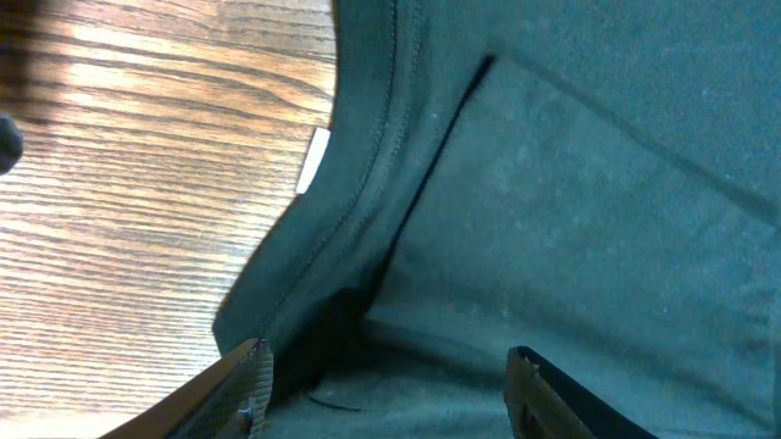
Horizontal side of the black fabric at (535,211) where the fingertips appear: left
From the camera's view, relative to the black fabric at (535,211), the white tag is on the left.
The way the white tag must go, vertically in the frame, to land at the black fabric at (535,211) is down.
